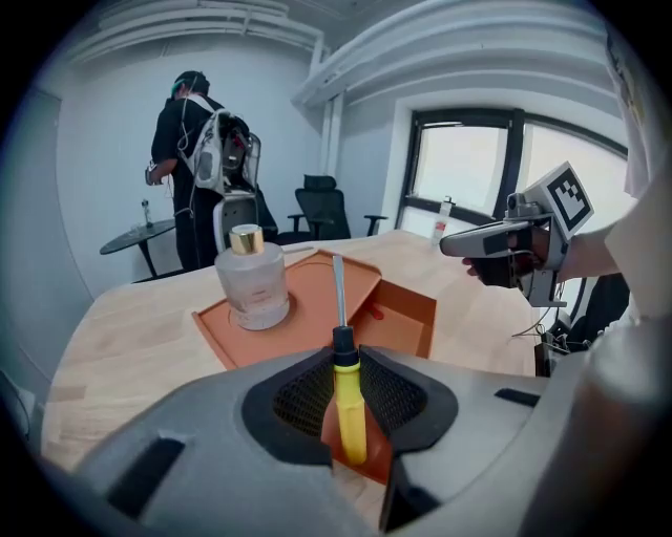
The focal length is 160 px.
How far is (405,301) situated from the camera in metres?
0.258

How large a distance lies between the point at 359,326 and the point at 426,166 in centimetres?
160.2

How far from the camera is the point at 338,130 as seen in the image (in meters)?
1.306

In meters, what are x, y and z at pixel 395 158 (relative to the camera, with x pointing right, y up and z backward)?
(0.476, 0.965, -1.181)

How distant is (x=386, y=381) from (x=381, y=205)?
1464mm

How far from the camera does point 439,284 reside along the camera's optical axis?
0.383 metres

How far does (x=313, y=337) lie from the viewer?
0.151 metres

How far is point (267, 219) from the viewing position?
1493 mm

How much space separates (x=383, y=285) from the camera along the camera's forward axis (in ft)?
0.889

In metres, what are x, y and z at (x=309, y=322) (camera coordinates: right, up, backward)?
(-0.034, -0.058, -0.166)

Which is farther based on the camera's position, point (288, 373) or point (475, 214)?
point (475, 214)

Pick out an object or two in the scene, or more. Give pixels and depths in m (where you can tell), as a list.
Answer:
- metal shaft [338, 286]
- screwdriver [349, 412]: 0.092 m

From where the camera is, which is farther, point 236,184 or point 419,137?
point 419,137

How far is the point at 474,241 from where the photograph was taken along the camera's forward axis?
5.64 inches

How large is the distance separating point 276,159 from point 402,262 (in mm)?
1838

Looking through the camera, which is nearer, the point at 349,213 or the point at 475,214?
the point at 475,214

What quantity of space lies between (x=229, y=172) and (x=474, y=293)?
1.117 metres

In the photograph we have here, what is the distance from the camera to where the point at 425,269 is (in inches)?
18.12
